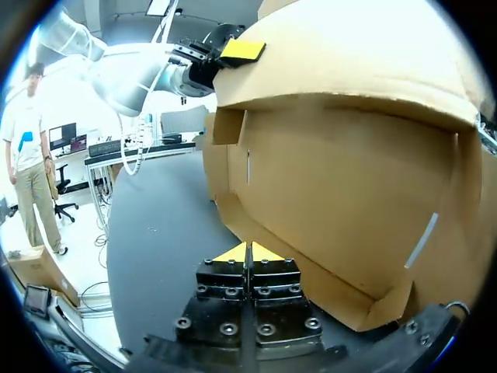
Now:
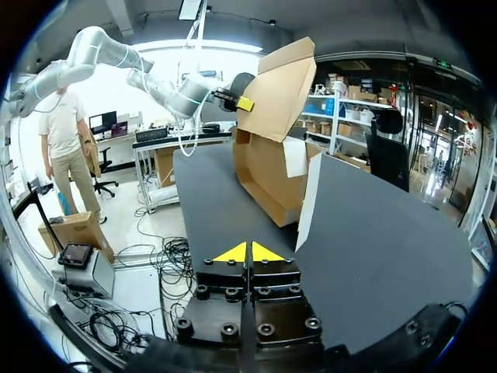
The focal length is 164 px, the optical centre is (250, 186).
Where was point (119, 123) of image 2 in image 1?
[79, 137]
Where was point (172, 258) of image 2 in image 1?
hidden
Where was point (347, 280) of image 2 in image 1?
out of view
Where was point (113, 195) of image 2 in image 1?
[73, 220]
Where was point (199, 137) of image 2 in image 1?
[157, 149]
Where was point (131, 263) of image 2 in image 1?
[98, 307]
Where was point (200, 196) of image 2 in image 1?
[146, 274]
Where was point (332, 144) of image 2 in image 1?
hidden
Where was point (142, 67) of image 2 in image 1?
[89, 53]
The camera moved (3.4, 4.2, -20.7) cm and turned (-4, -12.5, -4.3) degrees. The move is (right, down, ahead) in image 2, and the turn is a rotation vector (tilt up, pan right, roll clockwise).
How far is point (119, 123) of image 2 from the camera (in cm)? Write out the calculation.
Same point in image 1: (79, 137)
Lens distortion: too large to triangulate
Depth ~ 214.2 cm
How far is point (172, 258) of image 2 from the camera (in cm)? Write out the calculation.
Same point in image 1: hidden, so can't triangulate
Depth ~ 99.1 cm
